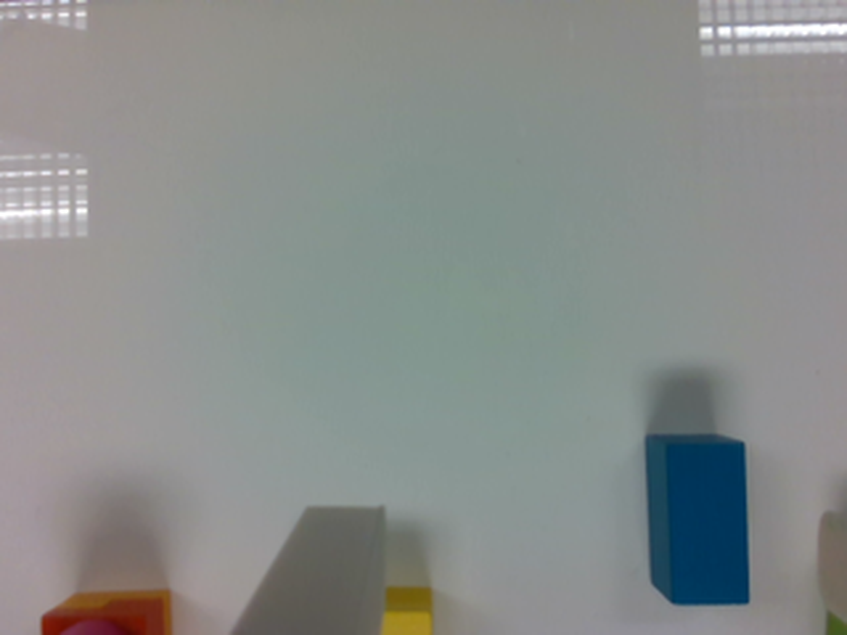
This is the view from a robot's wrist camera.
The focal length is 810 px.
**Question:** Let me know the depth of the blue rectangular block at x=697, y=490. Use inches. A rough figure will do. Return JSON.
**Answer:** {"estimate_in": 12}

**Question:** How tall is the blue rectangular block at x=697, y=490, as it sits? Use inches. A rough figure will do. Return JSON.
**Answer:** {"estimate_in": 1}

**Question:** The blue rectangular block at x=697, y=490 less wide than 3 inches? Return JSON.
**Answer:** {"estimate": true}

